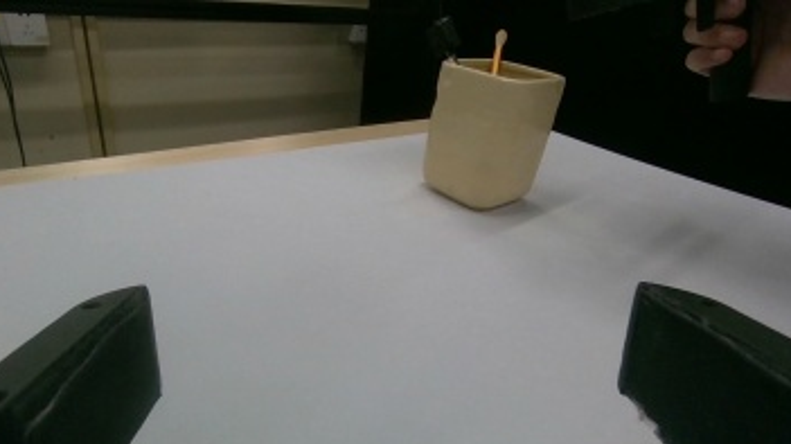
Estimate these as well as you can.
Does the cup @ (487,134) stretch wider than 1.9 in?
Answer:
Yes.
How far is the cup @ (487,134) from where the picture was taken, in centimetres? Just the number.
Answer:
38
